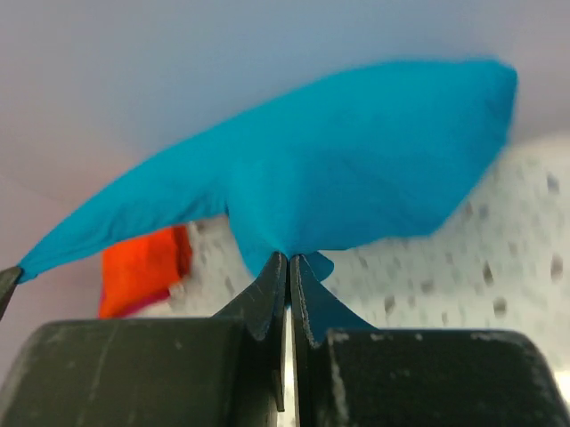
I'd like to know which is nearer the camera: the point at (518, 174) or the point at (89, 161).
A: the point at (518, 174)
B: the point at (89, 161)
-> A
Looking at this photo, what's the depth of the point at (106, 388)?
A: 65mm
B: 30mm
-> B
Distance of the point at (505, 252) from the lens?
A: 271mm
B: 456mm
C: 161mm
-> B
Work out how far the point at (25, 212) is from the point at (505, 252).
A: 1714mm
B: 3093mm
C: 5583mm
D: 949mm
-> D
